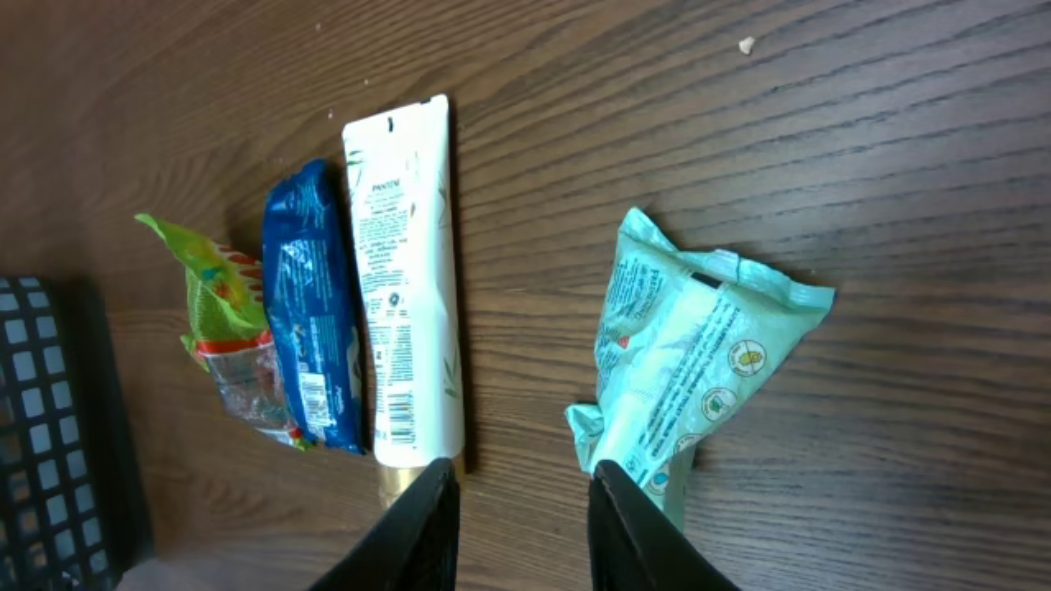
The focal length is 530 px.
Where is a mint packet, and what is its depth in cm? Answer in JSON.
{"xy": [698, 370], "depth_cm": 18.5}
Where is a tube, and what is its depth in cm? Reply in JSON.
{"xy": [399, 271], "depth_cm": 26.9}
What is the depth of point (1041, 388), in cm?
16.7
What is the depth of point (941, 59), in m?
0.168
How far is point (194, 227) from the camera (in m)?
0.441
